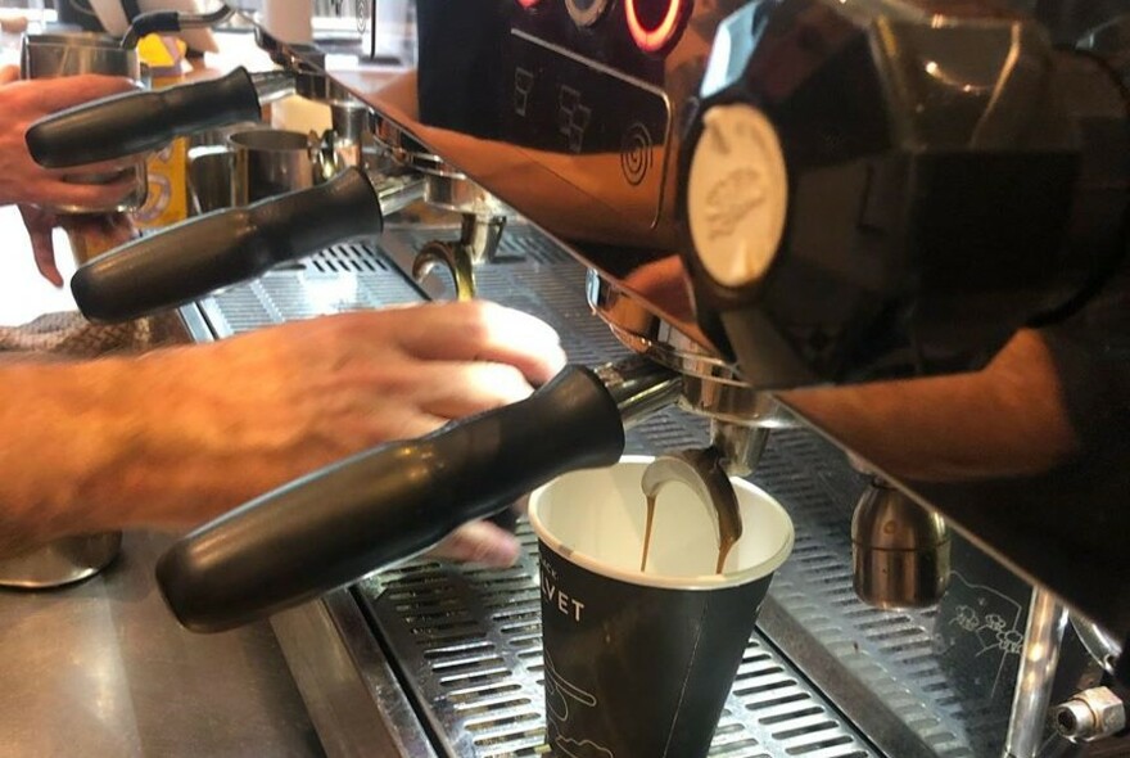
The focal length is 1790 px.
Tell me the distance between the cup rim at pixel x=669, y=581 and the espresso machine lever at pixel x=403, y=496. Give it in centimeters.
12.5cm.
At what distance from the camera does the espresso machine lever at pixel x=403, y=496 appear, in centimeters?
50.4cm.
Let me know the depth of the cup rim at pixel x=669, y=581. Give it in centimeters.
59.3cm.
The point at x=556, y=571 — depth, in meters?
0.617m.
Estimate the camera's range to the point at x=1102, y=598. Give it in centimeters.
37.2cm.
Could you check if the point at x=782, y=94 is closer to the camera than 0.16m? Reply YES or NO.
NO.
